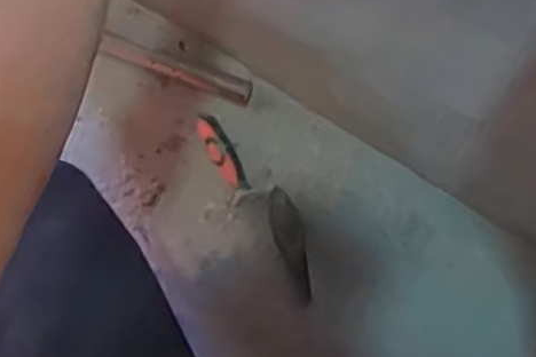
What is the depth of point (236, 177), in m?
0.872
